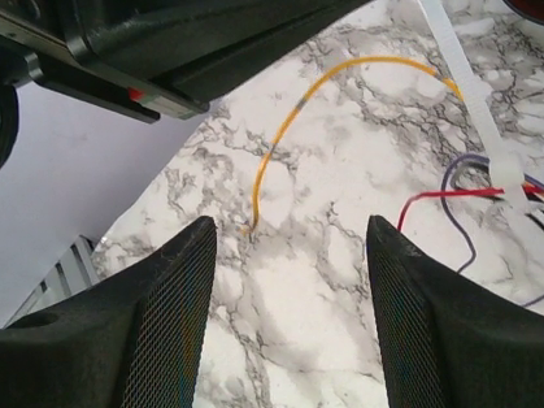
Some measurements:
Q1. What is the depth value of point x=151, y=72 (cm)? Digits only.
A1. 12.2

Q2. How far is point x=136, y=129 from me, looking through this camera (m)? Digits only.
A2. 0.622

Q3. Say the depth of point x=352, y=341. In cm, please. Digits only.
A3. 35.6

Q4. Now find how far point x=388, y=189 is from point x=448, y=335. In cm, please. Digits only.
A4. 33.7

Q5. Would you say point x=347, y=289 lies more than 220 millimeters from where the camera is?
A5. yes

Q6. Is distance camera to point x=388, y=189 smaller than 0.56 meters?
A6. yes

